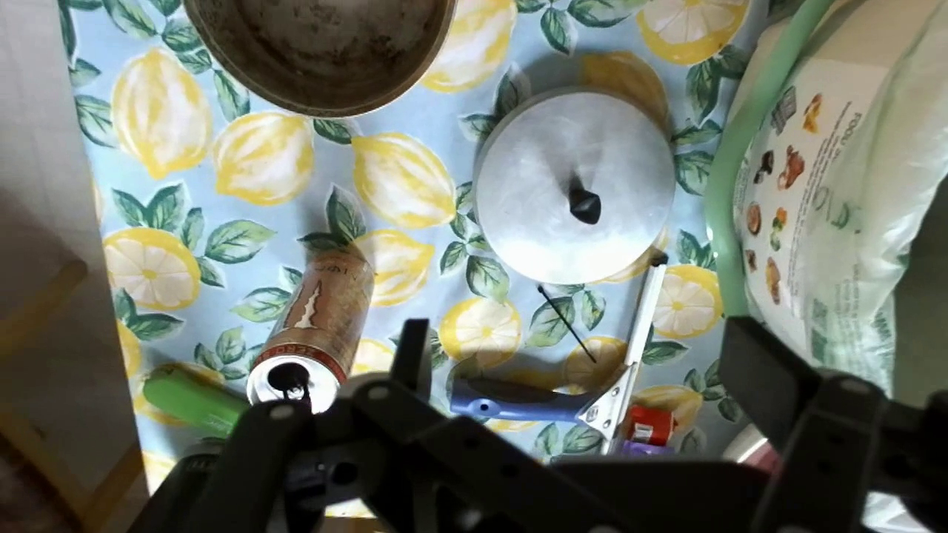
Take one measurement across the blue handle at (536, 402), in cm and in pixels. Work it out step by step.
Physical span ≈ 12.1 cm
Edge pixels: (451, 395), (585, 406)
Span in the image = √((585 - 451)² + (406 - 395)²) = 134 px
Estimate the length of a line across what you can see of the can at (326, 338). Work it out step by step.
Physical span ≈ 5.2 cm
Edge pixels: (281, 313), (354, 353)
Span in the image = √((354 - 281)² + (353 - 313)²) = 83 px
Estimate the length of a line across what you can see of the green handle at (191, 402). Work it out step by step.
Physical span ≈ 4.0 cm
Edge pixels: (183, 421), (203, 380)
Span in the image = √((203 - 183)² + (421 - 380)²) = 46 px
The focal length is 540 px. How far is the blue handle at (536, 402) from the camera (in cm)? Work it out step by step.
Distance from the camera = focal length × physical span / span in the image = 540 × 12.1 / 134 = 48.8 cm
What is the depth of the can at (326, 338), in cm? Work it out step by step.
Distance from the camera = focal length × physical span / span in the image = 540 × 5.2 / 83 = 33.8 cm
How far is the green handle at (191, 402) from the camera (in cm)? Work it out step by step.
Distance from the camera = focal length × physical span / span in the image = 540 × 4.0 / 46 = 47.0 cm
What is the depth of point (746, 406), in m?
0.147
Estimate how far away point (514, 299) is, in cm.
47.4
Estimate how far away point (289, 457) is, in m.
0.095
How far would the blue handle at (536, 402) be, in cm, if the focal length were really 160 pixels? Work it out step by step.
Distance from the camera = focal length × physical span / span in the image = 160 × 12.1 / 134 = 14.4 cm
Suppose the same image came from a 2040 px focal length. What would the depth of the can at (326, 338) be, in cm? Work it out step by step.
Distance from the camera = focal length × physical span / span in the image = 2040 × 5.2 / 83 = 127.8 cm
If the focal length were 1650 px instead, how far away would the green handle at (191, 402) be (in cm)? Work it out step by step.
Distance from the camera = focal length × physical span / span in the image = 1650 × 4.0 / 46 = 143.5 cm
